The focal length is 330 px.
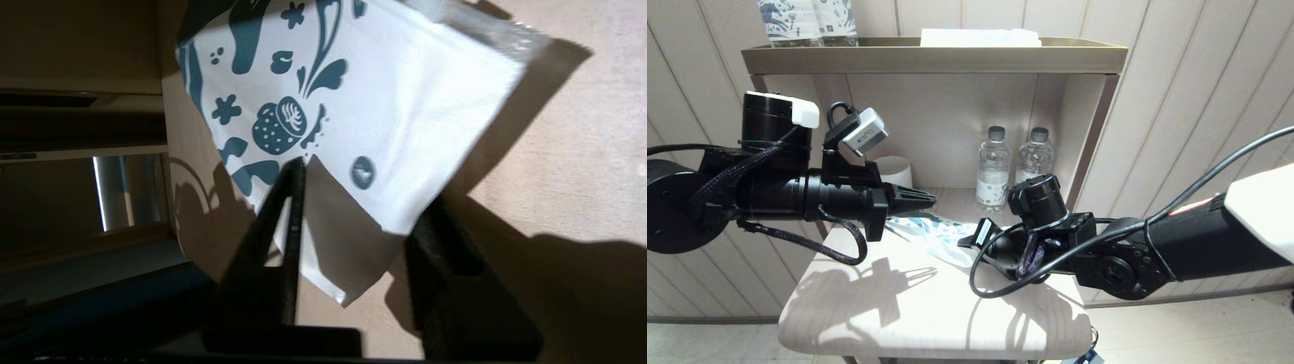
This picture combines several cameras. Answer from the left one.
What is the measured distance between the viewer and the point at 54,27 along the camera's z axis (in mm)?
288

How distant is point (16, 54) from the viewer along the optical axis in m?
0.273

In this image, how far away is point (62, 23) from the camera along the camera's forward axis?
29.1cm
